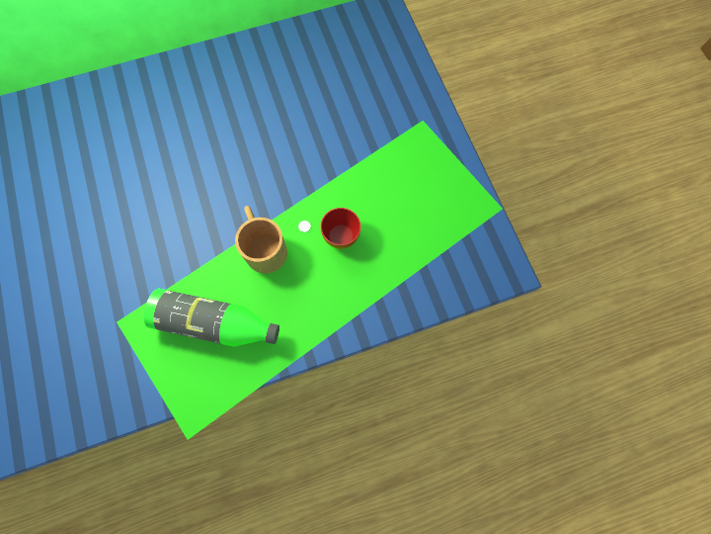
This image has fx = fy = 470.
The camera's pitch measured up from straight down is 17 degrees.
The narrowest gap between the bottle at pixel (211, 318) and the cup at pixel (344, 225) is 15.1 cm.
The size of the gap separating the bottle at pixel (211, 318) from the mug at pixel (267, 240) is 6.6 cm.
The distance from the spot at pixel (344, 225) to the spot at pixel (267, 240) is 13.3 cm.
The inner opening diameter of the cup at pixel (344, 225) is 6.2 cm.
